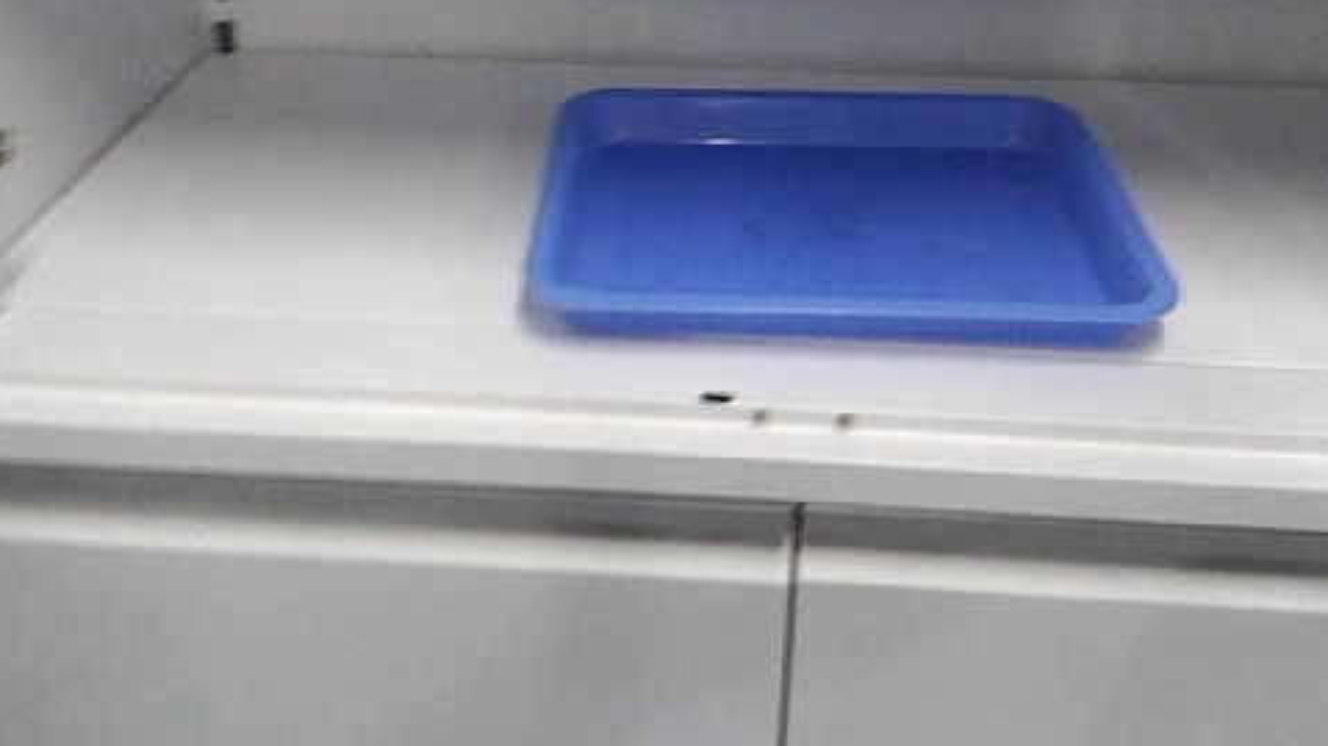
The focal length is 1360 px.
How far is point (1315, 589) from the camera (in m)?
0.64
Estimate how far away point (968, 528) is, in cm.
64.6
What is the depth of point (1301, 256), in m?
0.77
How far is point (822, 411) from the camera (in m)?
0.64
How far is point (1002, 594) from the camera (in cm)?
65.5
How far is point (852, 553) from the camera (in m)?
0.66
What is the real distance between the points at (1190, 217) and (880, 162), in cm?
18.8
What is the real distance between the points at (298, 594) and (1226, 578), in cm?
45.5
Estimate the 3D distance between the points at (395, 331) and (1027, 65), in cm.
53.1
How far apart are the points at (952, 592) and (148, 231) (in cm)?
48.9
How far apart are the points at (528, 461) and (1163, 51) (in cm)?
60.4
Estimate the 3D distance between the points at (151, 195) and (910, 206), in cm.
46.0
